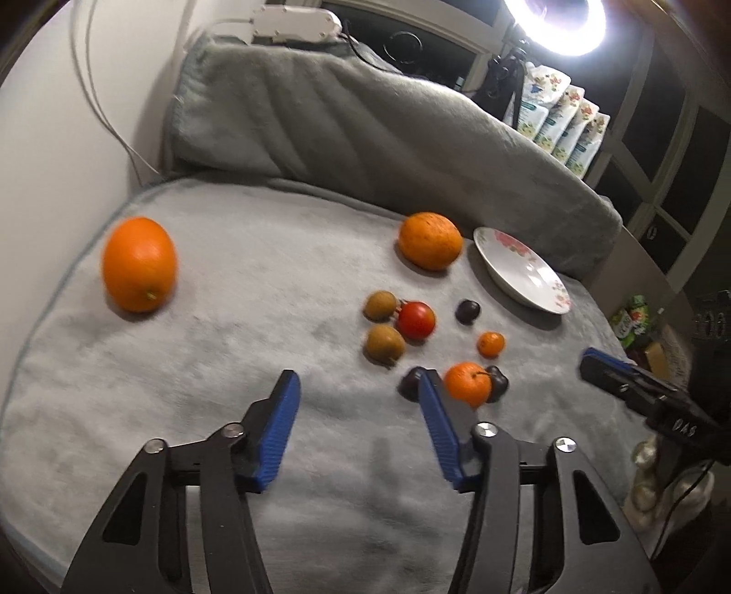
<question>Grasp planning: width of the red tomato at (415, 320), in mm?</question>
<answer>I'd put it at 33mm.</answer>
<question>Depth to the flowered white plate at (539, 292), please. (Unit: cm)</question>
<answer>Roughly 36.3cm from the viewpoint.</answer>
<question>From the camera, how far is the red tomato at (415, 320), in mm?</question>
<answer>Roughly 219mm from the viewpoint.</answer>
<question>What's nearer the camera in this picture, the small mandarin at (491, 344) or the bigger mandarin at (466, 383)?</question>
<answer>That's the bigger mandarin.</answer>
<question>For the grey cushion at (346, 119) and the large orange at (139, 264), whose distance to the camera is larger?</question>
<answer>The grey cushion lies farther out.</answer>
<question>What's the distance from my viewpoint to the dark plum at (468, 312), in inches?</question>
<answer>About 10.2in from the camera.</answer>
